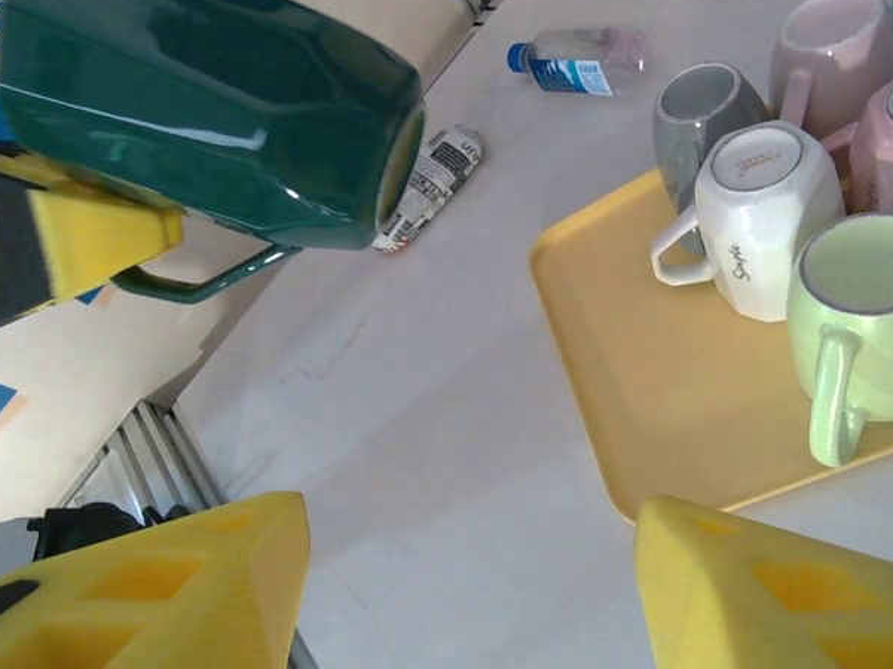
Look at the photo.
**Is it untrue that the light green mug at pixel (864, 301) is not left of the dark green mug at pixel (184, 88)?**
no

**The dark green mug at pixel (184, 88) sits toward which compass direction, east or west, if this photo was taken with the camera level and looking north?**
west

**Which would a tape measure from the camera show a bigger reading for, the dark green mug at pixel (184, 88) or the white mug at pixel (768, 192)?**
the white mug

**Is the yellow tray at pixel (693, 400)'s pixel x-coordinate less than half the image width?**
no

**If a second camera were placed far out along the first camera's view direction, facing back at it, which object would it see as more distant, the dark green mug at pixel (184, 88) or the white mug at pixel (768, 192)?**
the dark green mug

